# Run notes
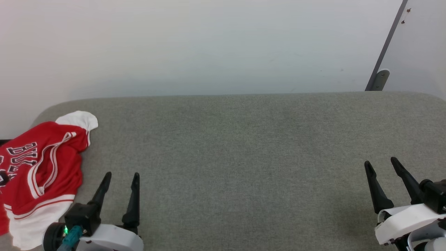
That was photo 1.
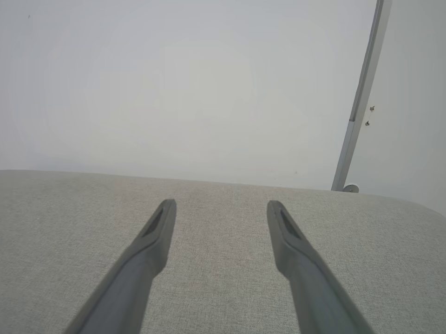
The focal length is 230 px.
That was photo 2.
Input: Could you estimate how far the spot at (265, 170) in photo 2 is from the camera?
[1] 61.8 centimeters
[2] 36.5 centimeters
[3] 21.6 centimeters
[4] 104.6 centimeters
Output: 1
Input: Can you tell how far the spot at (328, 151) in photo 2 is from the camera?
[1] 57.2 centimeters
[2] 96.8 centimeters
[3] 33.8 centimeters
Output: 1
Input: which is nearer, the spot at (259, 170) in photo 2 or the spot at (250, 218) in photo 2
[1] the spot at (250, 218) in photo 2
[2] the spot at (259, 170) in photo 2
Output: 1
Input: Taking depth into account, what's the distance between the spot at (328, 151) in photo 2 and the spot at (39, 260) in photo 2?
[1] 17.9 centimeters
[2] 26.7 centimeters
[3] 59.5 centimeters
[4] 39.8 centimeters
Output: 3
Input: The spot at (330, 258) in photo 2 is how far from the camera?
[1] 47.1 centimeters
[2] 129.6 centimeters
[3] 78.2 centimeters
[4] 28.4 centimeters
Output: 4
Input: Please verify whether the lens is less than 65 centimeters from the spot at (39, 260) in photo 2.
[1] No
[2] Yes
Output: 2
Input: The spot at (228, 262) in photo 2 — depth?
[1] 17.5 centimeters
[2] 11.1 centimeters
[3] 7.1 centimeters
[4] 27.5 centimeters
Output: 4
